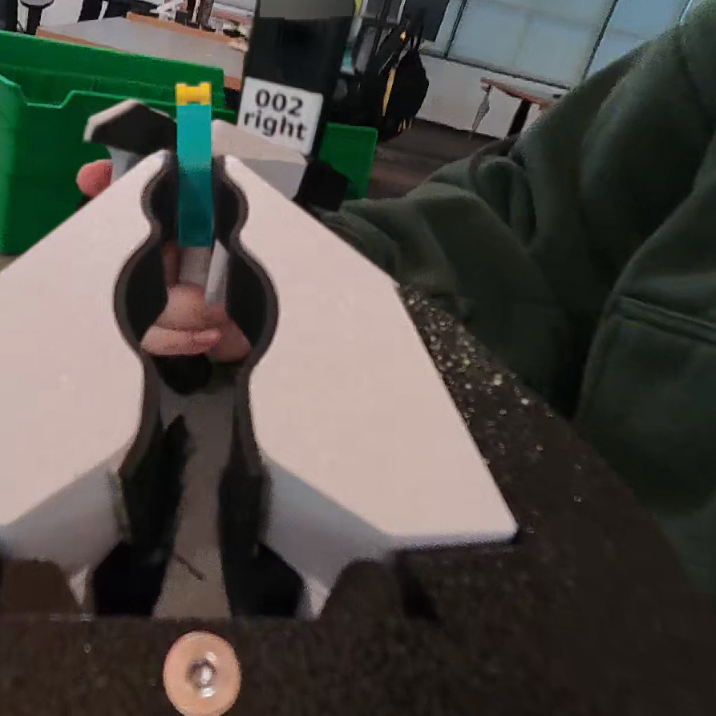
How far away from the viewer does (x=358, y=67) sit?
3.10 meters

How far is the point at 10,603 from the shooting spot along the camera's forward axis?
0.06 m

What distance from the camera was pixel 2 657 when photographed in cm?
5.1

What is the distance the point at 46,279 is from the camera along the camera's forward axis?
0.09 meters

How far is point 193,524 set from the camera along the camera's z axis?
0.23m

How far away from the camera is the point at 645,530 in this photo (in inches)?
3.07

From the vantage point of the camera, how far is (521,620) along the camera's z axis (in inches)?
2.69
